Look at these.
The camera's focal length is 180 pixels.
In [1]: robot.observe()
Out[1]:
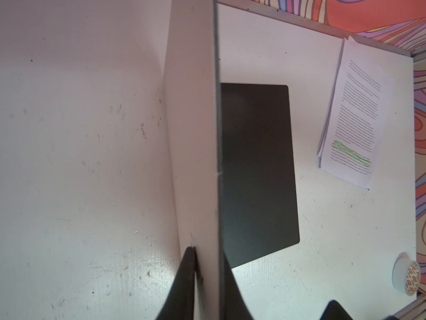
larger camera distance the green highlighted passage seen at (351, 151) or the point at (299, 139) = The green highlighted passage seen at (351, 151)
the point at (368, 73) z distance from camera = 49.0 cm
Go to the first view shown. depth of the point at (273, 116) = 35.9 cm
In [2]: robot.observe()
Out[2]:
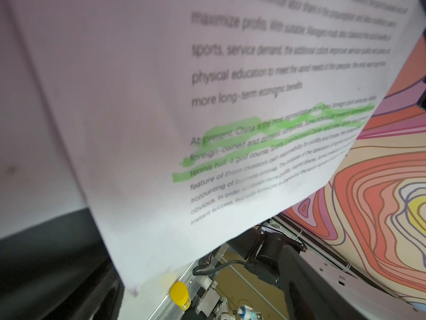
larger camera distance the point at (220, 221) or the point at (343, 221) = The point at (343, 221)
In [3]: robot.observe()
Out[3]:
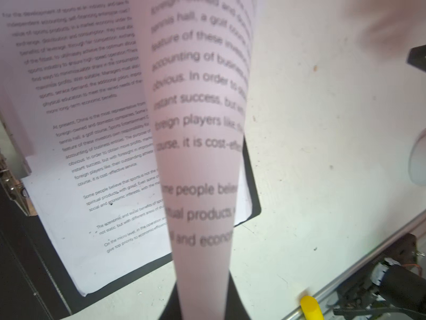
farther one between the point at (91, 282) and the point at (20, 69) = The point at (91, 282)
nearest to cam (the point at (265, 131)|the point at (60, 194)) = The point at (60, 194)
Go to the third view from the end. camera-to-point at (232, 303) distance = 6.2 cm
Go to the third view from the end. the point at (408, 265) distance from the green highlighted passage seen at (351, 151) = 36.9 cm
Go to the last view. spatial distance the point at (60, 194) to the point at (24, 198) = 2.8 cm
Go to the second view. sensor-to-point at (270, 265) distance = 34.8 cm
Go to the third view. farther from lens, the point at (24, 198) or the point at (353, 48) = The point at (353, 48)
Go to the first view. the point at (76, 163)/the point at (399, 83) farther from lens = The point at (399, 83)
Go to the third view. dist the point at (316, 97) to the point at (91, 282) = 34.0 cm
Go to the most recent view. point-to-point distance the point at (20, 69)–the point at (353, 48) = 38.6 cm
